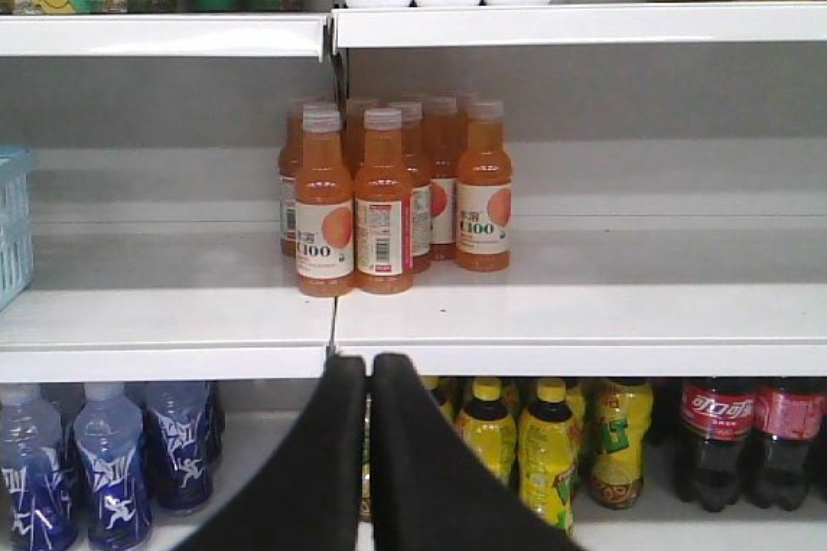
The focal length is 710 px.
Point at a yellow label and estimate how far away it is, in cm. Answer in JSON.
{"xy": [544, 442], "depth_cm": 76.2}
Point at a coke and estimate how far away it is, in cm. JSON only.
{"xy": [718, 406], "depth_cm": 82.4}
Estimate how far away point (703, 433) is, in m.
0.838
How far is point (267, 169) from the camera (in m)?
0.967
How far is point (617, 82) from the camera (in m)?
0.925
